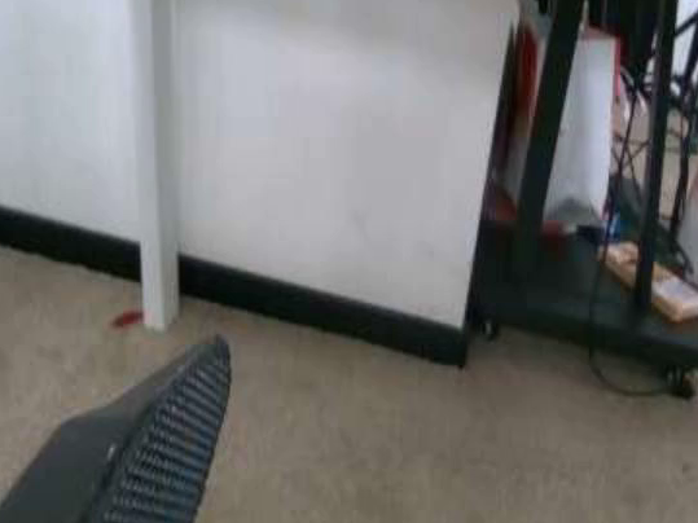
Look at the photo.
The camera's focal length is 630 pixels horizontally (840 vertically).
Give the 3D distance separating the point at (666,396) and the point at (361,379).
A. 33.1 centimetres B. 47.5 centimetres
B.
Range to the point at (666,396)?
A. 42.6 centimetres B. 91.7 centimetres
B.
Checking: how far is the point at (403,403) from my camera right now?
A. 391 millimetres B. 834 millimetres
B.
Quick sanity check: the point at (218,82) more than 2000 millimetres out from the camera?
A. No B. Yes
A.
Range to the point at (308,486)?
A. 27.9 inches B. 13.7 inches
A.
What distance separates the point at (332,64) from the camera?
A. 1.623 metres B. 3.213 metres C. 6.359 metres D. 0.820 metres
D.
